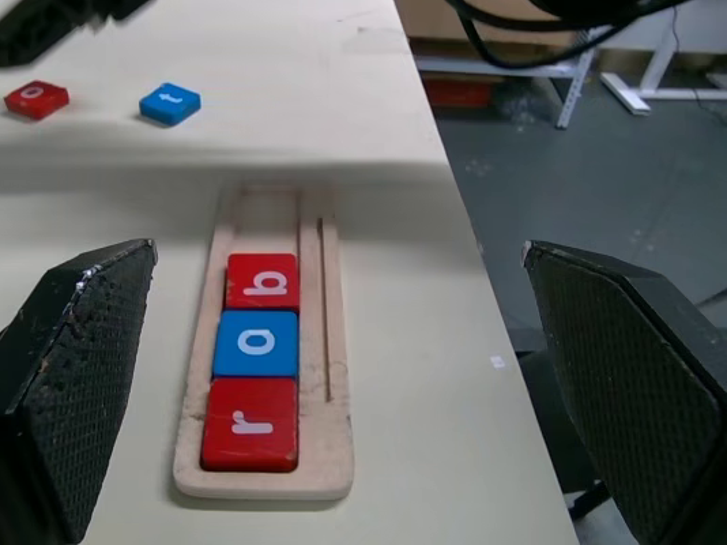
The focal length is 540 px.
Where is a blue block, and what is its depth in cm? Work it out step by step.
Pixel: (256, 341)
Edges: (217, 344), (297, 344)
Size in pixels = 297 - 217 = 80 px
Physical size: about 3.1 cm
Depth = focal length * physical size / size in pixels = 540 * 3.1 / 80 = 20.9 cm
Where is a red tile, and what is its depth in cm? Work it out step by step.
Pixel: (251, 429)
Edges: (206, 425), (297, 425)
Size in pixels = 297 - 206 = 91 px
Physical size: about 3.1 cm
Depth = focal length * physical size / size in pixels = 540 * 3.1 / 91 = 18.4 cm
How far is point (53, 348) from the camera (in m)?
0.064
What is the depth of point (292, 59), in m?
0.440
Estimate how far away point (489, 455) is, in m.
0.186
